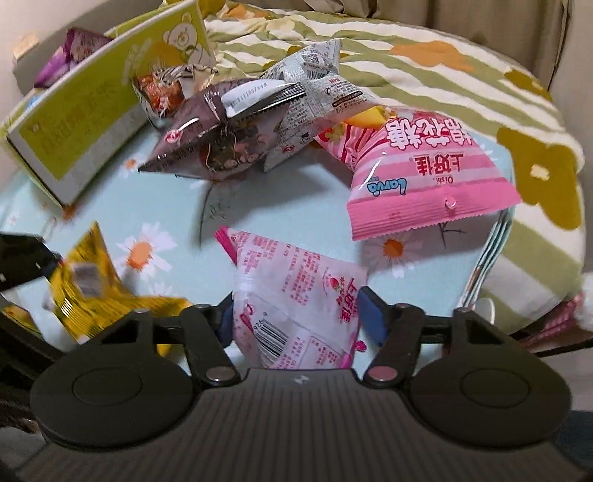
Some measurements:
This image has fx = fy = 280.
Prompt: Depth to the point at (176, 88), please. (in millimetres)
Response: 201 mm

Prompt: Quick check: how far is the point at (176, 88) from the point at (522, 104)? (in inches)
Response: 32.2 in

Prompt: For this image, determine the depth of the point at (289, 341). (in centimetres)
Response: 10.8 cm

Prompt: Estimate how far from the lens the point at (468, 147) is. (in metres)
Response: 0.141 m

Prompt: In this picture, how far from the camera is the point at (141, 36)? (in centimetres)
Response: 20.9 cm

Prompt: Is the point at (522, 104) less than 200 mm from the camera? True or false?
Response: false

